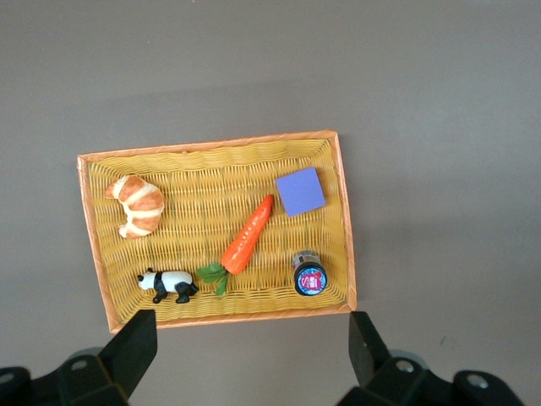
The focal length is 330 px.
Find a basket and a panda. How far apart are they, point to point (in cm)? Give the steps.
Basket: pixel (213, 183), depth: about 55.0 cm
Panda: pixel (173, 281), depth: about 53.6 cm
Offset across the image: about 17.2 cm
Depth offset = 55.0 - 53.6 = 1.4 cm
Straight-line distance = sqrt(offset across the image^2 + depth offset^2) = sqrt(17.2^2 + 1.4^2) = 17.3 cm
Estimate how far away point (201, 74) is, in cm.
53.6
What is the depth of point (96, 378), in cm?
9.7
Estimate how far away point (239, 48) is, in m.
0.533
